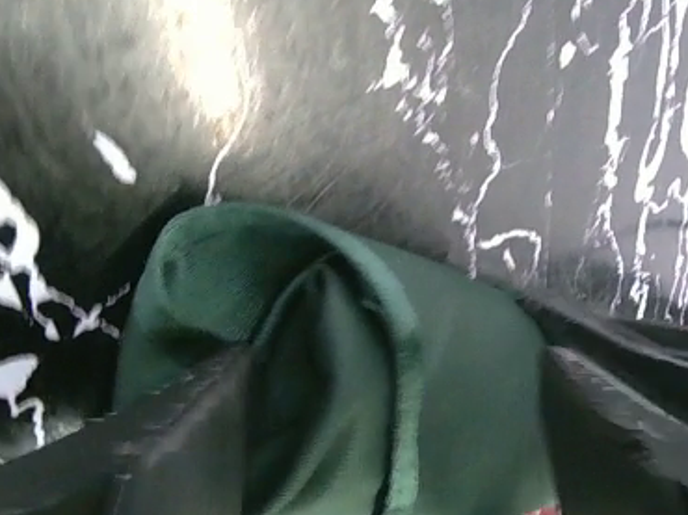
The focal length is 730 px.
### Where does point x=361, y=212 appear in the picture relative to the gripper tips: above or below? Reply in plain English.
Point x=361, y=212 appears above the gripper tips in the picture.

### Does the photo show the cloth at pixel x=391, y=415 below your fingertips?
Yes.

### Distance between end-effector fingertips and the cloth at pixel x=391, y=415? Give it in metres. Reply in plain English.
About 0.012 meters from the cloth.

